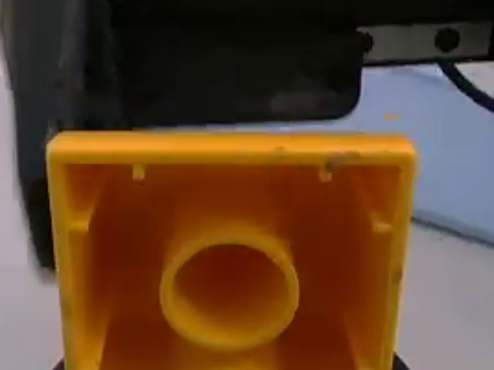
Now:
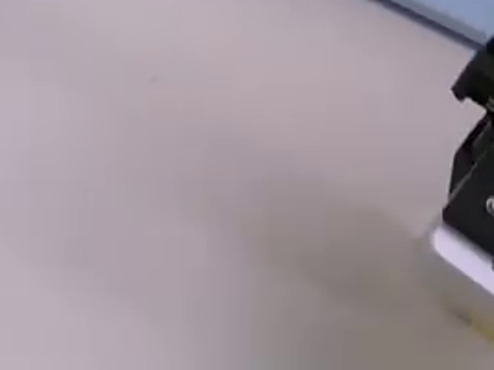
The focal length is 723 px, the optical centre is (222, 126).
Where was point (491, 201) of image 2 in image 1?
moved
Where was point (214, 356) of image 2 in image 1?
out of view
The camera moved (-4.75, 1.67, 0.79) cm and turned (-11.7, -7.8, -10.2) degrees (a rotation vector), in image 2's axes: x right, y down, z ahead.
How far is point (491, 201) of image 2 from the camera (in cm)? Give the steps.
Same point in image 1: it moved, so can't triangulate
Estimated depth ~ 22.5 cm
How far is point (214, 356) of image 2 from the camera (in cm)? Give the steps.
Same point in image 1: out of view, so can't triangulate
Estimated depth ~ 29.2 cm
